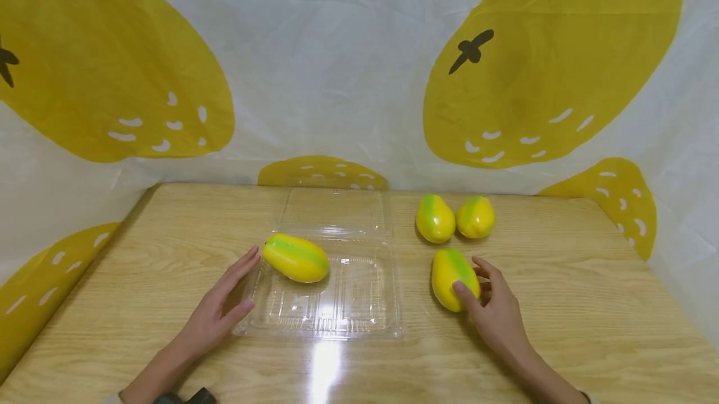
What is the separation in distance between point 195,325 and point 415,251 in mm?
360

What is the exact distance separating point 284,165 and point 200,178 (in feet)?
0.620

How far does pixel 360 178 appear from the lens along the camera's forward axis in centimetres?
56.6

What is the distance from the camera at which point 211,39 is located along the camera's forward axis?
0.339m

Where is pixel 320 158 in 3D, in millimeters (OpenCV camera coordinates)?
(-64, -92, 513)

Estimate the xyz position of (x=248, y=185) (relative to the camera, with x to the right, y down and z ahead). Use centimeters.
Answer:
(-23.4, -3.8, 58.6)

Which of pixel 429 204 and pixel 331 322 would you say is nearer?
pixel 331 322

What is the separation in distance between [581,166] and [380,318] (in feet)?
1.635

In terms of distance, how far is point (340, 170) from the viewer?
53.8 cm

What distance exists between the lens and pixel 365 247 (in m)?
0.483

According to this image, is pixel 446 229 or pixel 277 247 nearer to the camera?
pixel 277 247

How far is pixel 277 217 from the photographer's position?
1.737 feet

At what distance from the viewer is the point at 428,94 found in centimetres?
38.7

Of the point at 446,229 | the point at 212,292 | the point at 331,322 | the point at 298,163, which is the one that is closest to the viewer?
the point at 212,292

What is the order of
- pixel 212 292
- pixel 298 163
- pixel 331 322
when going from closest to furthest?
pixel 212 292 < pixel 331 322 < pixel 298 163

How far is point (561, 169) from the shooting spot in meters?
0.517

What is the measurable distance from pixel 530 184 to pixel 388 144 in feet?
1.102

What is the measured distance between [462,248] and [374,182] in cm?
23.4

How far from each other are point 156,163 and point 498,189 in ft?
2.344

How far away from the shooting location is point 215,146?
49.0cm

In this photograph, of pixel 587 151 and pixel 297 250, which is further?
pixel 587 151

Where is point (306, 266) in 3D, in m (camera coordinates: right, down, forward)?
(-0.071, 0.112, 0.402)

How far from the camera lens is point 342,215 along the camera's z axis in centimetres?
53.8
